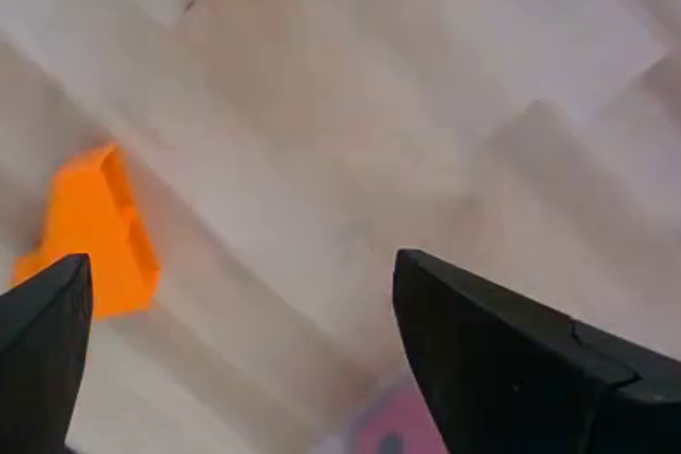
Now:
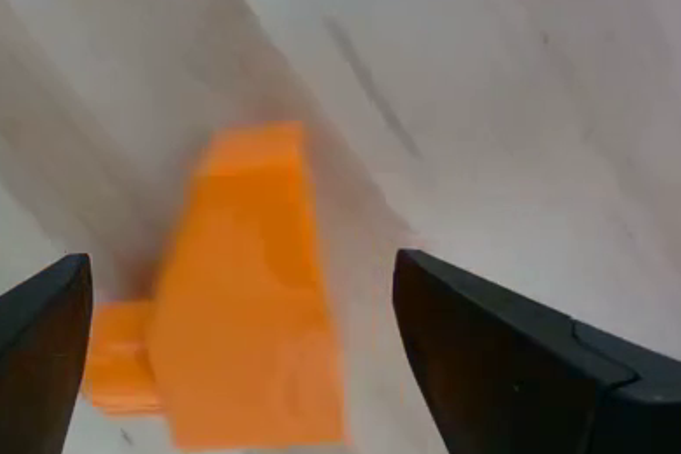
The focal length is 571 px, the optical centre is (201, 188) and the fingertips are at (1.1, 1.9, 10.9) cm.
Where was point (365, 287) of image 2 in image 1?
[159, 222]
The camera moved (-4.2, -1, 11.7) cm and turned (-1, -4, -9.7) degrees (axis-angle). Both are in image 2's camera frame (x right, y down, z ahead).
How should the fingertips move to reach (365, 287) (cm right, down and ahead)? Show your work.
In image 1: (159, 222)
Lens distortion: small
Corrected for the turn = (159, 222) rotated by (1, 4, 9.7) degrees = (195, 208)
Shift in x = 195 - 365 = -170 px
Pixels from centre = 195 - 201 = -6 px
Depth = (focal length * move right - pixels from centre * move ahead) / shift = (571 * (-4.2) - (-6) * 11.7) / (-170) = (-2398.2 - (-70.2)) / (-170) = -2328 / (-170) = 13.7 cm
Right of the camera = (x - centre x) * depth / focal length = (365 - 201) * 13.7 / 571 = 3.9 cm
Down from the camera = (y - centre y) * depth / focal length = (287 - 188) * 13.7 / 571 = 2.4 cm
From the fingertips = (right, down, depth) - fingertips = (3.9, 2.4, 13.7) - (1.1, 1.9, 10.9) = (2.8, 0.5, 2.8) cm
Between the fingers? no
